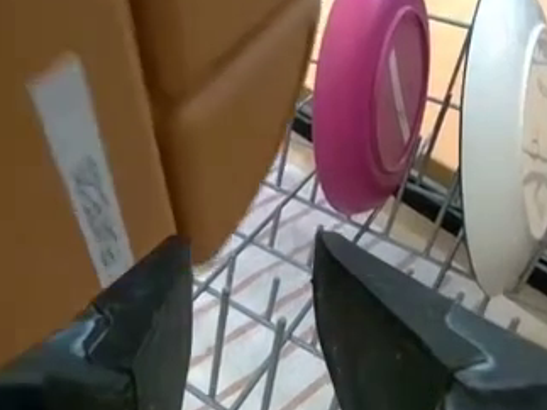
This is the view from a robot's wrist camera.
- Left/right offset of the pink plate at 376,46 with respect to the end effector?
- right: 9.7 cm
- The pink plate at 376,46 — how far ahead of the fingertips along the approach axis?
- 25.1 cm
